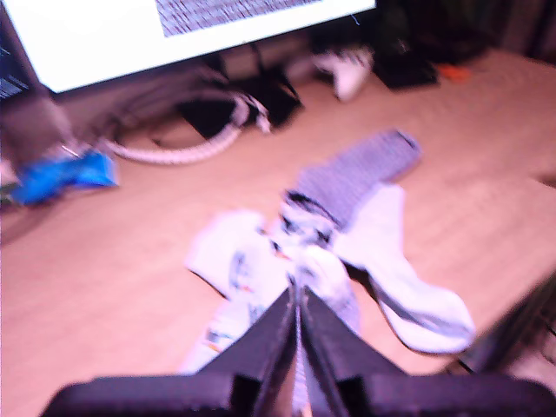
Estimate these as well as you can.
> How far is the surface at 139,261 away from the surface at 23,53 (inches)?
~11.5 inches
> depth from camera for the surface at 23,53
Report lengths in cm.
~46.8 centimetres
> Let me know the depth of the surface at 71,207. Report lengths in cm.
~49.7 centimetres
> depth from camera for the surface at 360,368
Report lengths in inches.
~3.2 inches
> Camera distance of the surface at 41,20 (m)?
~0.456 metres
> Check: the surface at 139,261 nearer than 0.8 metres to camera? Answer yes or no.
yes
